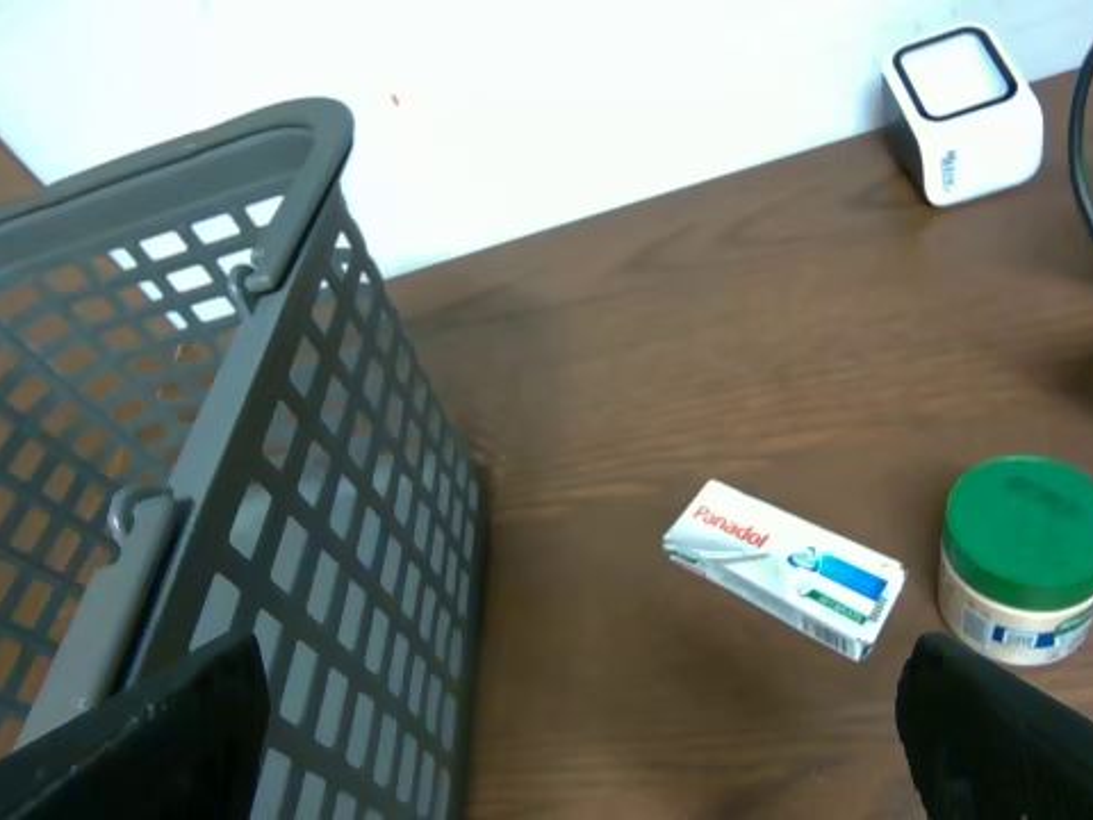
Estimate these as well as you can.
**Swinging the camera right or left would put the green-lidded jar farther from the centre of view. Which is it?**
Left.

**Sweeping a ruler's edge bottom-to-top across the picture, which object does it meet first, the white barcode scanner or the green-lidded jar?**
The green-lidded jar.

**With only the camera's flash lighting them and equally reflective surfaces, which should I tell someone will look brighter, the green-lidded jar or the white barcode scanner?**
The green-lidded jar.

